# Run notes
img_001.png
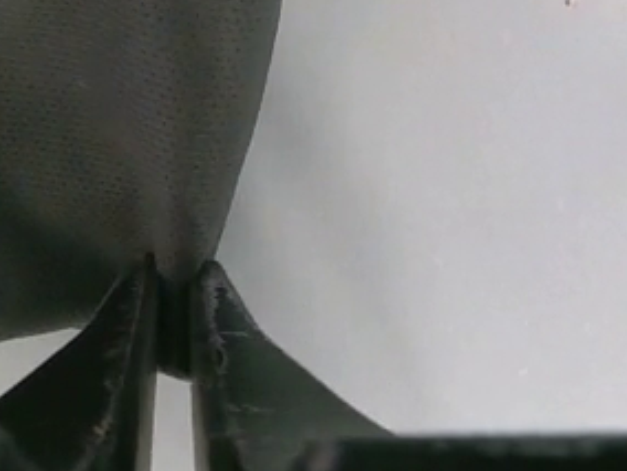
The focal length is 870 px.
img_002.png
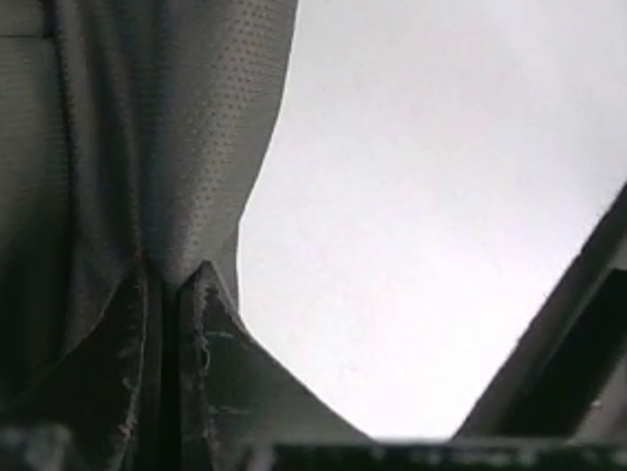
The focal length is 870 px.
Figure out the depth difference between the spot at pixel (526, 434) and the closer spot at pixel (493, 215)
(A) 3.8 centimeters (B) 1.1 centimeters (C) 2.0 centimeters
A
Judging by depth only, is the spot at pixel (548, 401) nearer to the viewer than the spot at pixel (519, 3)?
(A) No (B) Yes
A
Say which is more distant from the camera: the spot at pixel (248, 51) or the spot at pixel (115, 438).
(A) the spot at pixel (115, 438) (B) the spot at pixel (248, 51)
B
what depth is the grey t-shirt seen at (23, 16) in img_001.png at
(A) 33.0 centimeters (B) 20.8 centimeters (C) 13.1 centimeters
C
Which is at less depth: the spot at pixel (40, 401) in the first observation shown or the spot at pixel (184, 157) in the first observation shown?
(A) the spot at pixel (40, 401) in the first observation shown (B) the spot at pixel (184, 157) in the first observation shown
A
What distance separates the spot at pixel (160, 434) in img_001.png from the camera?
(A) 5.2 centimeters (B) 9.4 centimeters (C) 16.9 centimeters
C
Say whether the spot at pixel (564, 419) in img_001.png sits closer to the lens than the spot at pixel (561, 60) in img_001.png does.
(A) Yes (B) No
B
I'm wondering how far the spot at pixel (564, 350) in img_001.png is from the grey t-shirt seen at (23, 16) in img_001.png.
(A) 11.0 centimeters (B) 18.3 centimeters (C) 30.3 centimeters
A
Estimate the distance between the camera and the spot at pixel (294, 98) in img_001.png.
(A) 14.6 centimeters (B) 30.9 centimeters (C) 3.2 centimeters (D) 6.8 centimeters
A
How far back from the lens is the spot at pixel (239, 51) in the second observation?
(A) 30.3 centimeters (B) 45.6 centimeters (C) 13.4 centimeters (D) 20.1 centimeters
C
